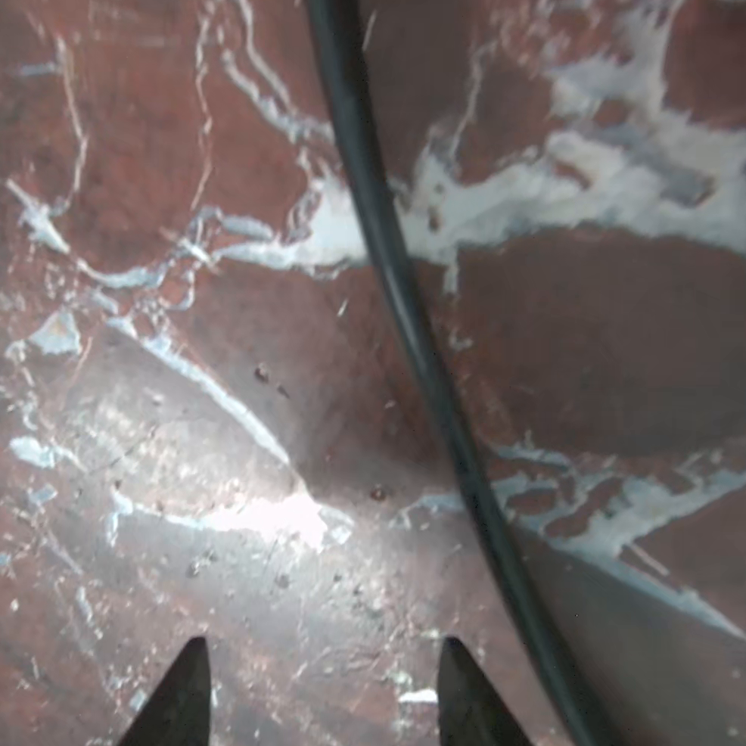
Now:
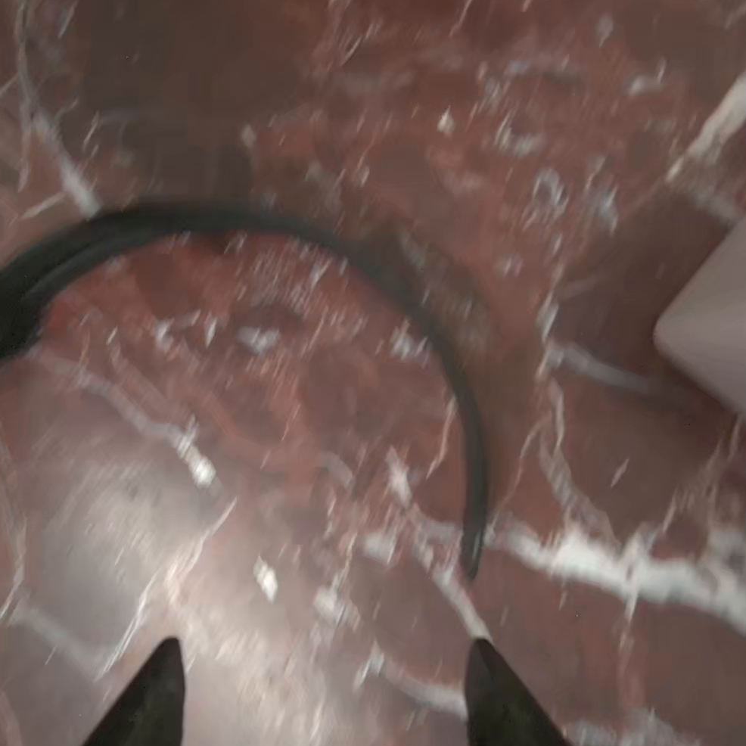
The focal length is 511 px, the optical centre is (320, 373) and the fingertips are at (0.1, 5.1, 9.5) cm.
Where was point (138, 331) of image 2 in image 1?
out of view
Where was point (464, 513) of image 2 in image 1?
[148, 232]
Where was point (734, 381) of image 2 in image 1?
out of view
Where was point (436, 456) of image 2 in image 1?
[78, 155]
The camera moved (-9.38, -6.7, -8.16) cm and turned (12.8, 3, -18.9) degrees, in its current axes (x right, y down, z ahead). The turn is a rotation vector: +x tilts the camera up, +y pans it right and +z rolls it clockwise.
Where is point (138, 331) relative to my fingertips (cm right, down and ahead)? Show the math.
Same point in image 1: out of view, so can't triangulate
Estimated depth ≈ 22.4 cm
Right of the camera = (x - centre x) · depth / focal length = (138 - 320) · 22.4 / 511 = -8.0 cm
Down from the camera = (y - centre y) · depth / focal length = (331 - 373) · 22.4 / 511 = -1.8 cm
From the fingertips = (right, down, depth) - fingertips = (-8.0, -1.8, 22.4) - (0.1, 5.1, 9.5) = (-8.1, -6.9, 12.9) cm
Between the fingers? no
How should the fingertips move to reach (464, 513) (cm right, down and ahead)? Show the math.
Same point in image 1: (148, 232)
Lens distortion: small
Corrected for the turn = (148, 232) rotated by (-12.8, -3, 18.9) degrees = (162, 296)
Shift in x = 162 - 464 = -302 px
Pixels from centre = 162 - 320 = -158 px
Depth = (focal length · move right - pixels from centre · move ahead) / shift = (511 · (-9.38) - (-158) · (-8.16)) / (-302) = (-4793.18 - 1289.28) / (-302) = -6082.46 / (-302) = 20.1 cm
Right of the camera ≈ 5.7 cm
Down from the camera ≈ 5.2 cm
From the fingertips = (right, down, depth) - fingertips = (5.7, 5.2, 20.1) - (0.1, 5.1, 9.5) = (5.6, 0.1, 10.6) cm
Between the fingers? no
